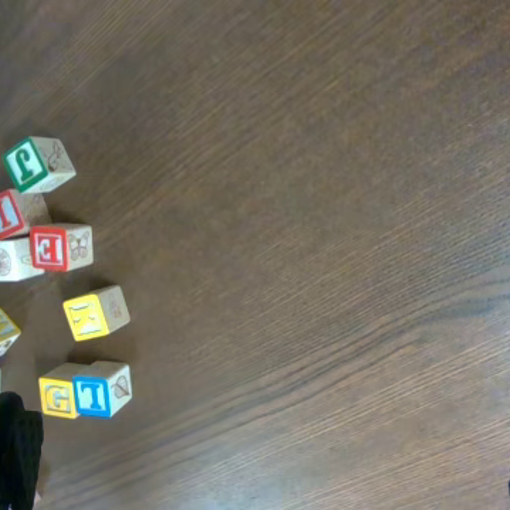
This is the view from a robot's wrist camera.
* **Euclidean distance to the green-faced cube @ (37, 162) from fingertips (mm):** 283
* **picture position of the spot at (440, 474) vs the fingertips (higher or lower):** lower
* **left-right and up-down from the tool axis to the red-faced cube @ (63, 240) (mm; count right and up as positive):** (-136, -53)
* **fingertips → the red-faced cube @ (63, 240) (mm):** 267
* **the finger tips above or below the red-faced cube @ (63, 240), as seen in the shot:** below
